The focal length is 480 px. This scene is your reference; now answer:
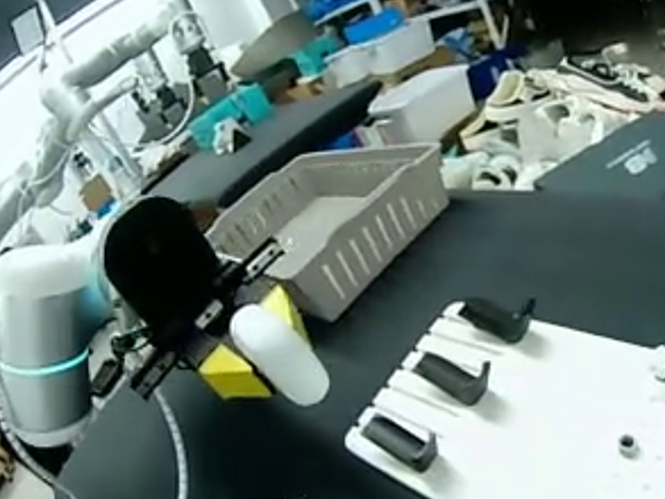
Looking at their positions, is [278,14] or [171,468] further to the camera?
[278,14]

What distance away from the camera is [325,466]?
35.4 cm

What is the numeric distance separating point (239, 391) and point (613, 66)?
127.6 centimetres

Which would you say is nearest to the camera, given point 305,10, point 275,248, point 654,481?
point 654,481

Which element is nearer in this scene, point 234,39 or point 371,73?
point 371,73

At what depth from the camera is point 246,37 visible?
187.39 inches

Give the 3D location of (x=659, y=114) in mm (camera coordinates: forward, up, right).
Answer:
(732, 289, 585)

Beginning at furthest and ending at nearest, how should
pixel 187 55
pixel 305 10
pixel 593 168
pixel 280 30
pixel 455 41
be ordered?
1. pixel 305 10
2. pixel 280 30
3. pixel 455 41
4. pixel 187 55
5. pixel 593 168

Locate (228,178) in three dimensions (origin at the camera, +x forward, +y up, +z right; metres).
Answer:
(1.480, 0.227, -0.336)

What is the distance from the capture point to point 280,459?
38.8 centimetres

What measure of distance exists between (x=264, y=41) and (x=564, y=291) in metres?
4.358

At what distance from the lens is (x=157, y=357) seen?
0.293 m

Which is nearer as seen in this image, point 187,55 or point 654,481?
point 654,481

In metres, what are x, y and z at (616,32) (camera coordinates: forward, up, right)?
(3.294, 1.996, 2.190)

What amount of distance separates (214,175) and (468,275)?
4.383ft

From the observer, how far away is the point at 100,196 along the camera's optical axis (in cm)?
333.2

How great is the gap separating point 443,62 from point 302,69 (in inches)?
50.69

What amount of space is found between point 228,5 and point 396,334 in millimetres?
5118

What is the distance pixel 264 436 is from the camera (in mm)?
423

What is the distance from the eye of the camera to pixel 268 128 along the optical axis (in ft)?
5.989

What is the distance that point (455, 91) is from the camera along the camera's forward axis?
184.8 centimetres

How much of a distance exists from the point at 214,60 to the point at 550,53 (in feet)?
9.699

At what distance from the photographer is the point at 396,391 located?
0.365m
